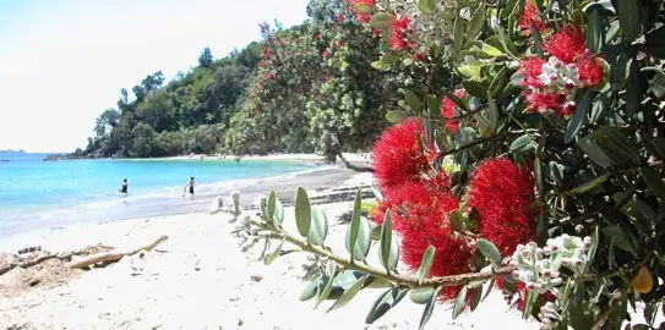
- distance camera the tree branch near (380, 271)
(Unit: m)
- 0.939 meters
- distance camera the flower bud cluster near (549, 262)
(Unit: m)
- 0.852 meters
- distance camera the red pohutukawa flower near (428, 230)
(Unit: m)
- 1.050 meters
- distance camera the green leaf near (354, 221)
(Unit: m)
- 0.926 meters
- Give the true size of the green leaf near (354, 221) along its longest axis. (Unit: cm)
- 7.0 centimeters
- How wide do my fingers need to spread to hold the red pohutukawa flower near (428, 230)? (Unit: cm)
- 7.8 centimeters
